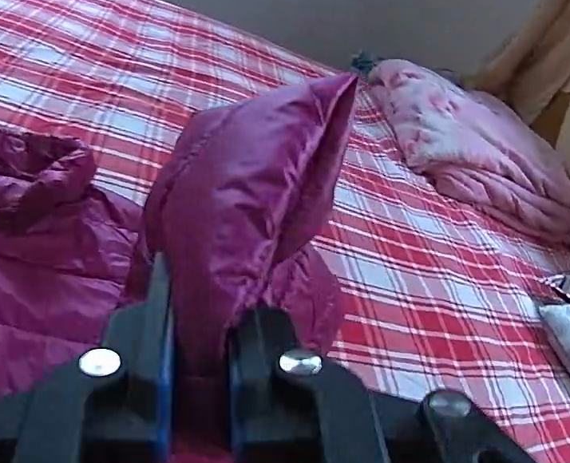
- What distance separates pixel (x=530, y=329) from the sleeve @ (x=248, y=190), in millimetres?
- About 688 millimetres apart.
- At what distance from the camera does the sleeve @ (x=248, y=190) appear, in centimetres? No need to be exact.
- Somewhere near 12 centimetres.
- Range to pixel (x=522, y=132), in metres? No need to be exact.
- 1.13 metres or so.
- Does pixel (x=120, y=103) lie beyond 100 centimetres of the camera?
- nope
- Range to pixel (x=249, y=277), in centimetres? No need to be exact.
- Maybe 11 centimetres.
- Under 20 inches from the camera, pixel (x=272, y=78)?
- nope
